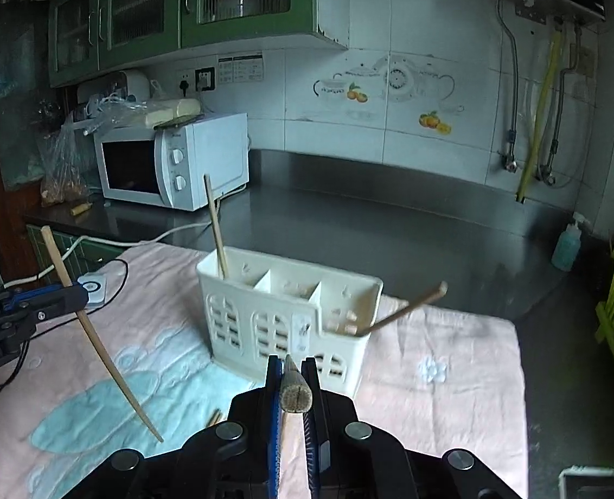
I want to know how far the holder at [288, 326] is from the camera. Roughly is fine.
13 inches.
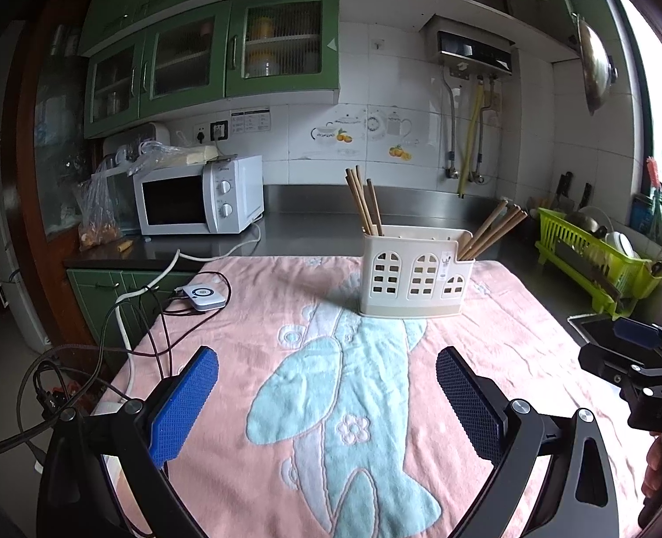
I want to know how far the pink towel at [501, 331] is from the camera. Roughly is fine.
16 inches.
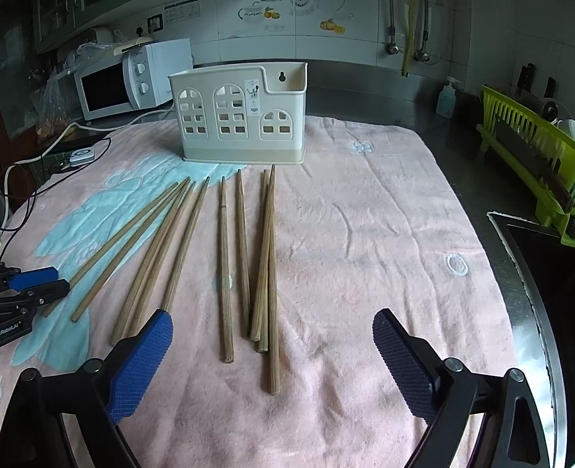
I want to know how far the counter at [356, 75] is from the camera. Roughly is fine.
35 inches.
